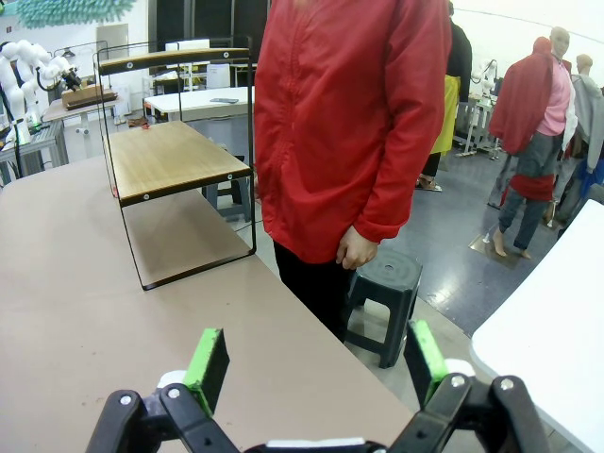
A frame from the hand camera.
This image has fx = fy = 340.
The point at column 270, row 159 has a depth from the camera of 75 centimeters.
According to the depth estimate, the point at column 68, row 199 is 75 centimeters from the camera.
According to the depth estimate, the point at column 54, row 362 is 35 centimeters from the camera.
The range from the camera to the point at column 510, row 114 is 180 centimeters.
